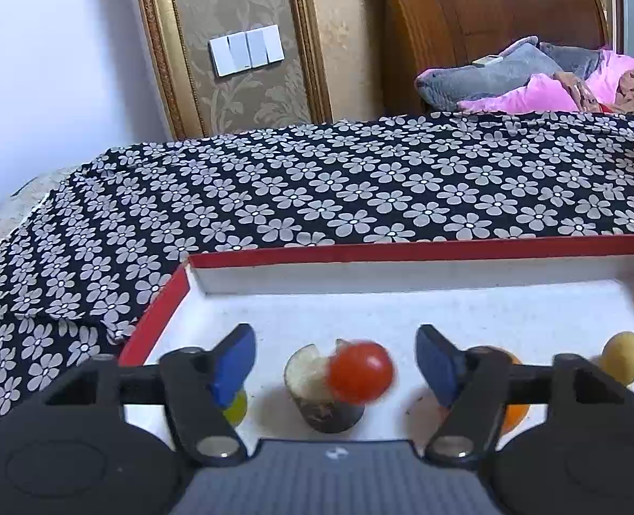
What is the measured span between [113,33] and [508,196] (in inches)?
33.91

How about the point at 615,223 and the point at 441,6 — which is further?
the point at 441,6

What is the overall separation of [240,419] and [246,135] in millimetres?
454

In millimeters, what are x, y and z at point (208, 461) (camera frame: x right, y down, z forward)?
(-18, 34, 59)

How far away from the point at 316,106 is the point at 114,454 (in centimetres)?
101.5

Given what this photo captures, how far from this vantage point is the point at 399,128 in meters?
0.490

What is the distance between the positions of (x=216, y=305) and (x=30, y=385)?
0.527 ft

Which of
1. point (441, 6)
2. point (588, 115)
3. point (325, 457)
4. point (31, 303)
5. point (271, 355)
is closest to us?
point (325, 457)

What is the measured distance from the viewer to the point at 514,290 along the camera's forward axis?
226 millimetres

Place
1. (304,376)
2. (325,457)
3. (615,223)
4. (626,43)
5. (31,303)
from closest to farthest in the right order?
(325,457) → (304,376) → (615,223) → (31,303) → (626,43)

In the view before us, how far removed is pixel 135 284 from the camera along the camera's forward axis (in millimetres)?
309

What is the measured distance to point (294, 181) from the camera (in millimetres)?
409

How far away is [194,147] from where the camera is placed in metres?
0.565

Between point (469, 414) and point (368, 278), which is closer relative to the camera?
point (469, 414)

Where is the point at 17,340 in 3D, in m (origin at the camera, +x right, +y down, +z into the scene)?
(-0.257, 0.075, 0.268)

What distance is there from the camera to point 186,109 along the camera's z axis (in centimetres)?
79.5

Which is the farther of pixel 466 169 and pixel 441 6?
pixel 441 6

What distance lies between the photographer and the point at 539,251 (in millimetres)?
214

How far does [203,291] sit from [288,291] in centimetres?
5.9

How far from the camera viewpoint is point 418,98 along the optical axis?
101.3 cm

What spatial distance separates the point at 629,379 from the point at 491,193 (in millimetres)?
221

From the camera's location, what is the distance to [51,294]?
31.5 cm

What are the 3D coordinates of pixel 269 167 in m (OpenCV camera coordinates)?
(-0.053, -0.101, 0.441)
